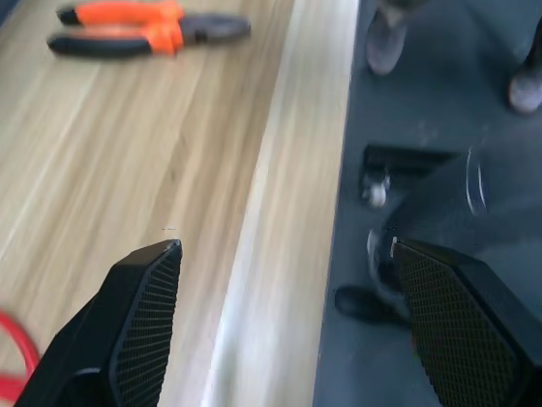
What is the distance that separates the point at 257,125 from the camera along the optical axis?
255mm

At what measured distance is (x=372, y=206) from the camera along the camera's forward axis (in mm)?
988

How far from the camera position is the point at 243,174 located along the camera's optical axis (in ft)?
0.78

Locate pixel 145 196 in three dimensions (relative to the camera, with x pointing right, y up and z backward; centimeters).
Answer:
(-7.7, 0.4, -23.1)

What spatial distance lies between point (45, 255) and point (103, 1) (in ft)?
0.67

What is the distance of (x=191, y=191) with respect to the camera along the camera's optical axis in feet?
0.76

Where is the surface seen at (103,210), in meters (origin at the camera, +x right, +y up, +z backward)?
(-0.101, -0.004, -0.227)

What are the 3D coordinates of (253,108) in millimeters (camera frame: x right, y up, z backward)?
(-12, 65, -262)

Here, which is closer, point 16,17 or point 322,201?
point 322,201

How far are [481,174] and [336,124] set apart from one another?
0.20 meters

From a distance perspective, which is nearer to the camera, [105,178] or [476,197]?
[105,178]

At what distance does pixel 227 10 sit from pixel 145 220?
19.3 centimetres

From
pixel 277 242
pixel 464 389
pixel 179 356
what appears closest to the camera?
pixel 464 389

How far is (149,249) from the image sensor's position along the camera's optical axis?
0.09m

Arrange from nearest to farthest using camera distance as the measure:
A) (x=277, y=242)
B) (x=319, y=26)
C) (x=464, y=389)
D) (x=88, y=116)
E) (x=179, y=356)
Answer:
1. (x=464, y=389)
2. (x=179, y=356)
3. (x=277, y=242)
4. (x=88, y=116)
5. (x=319, y=26)

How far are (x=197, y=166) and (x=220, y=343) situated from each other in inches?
4.28

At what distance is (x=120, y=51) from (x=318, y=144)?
0.16 m

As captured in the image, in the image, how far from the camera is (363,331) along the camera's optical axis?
2.790ft

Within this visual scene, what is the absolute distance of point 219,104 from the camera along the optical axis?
263mm

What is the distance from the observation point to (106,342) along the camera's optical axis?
0.194ft

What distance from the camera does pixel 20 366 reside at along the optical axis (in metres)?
0.19

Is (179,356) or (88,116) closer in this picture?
(179,356)

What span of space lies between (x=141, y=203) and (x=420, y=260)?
0.588ft
